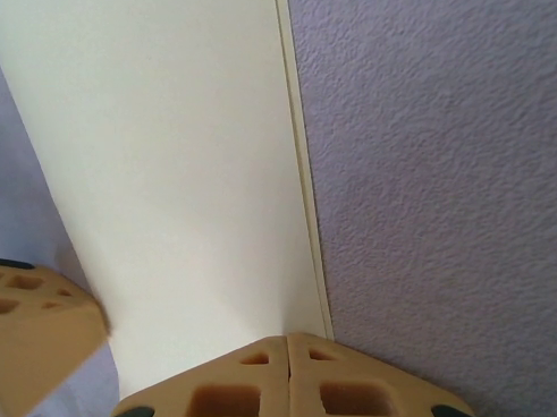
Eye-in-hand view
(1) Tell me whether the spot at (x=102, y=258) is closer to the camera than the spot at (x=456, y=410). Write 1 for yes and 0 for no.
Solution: 0
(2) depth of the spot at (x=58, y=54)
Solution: ~10.2 centimeters
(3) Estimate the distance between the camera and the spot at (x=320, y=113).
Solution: ~6.5 centimeters
